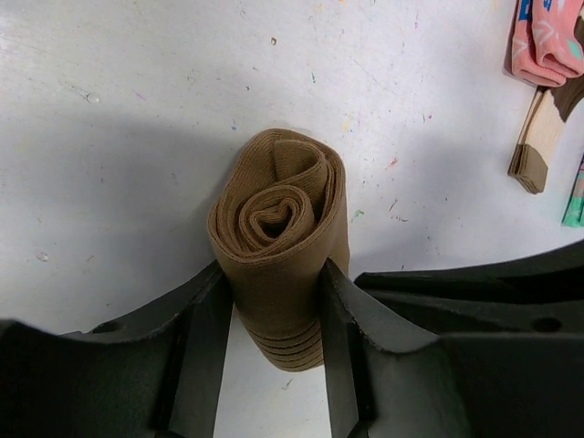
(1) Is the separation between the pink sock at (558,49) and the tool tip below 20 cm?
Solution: no
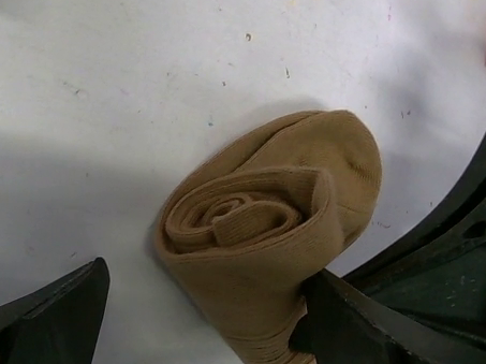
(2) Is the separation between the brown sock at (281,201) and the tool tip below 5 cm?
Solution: yes
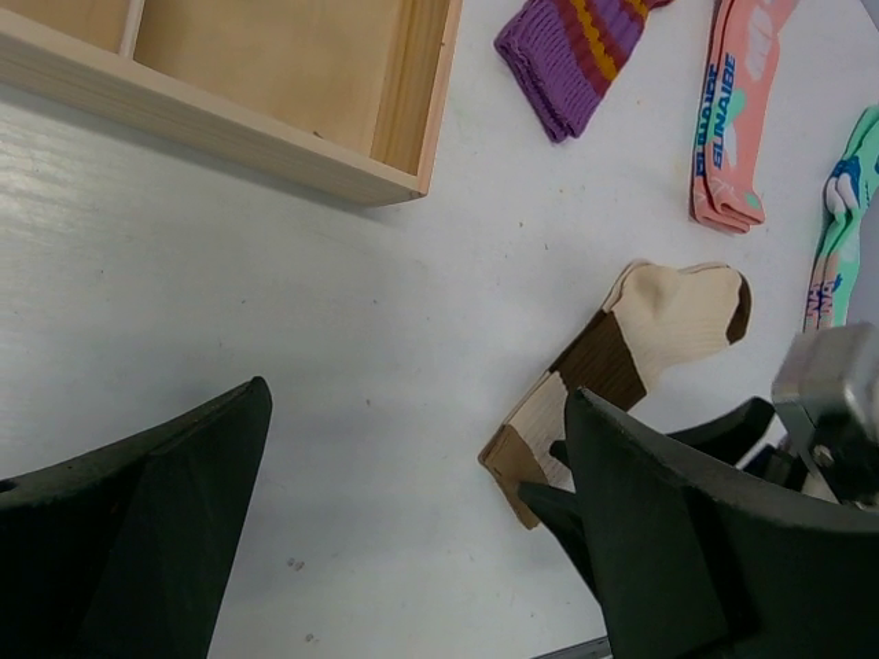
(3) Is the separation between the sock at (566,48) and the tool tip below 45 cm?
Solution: yes
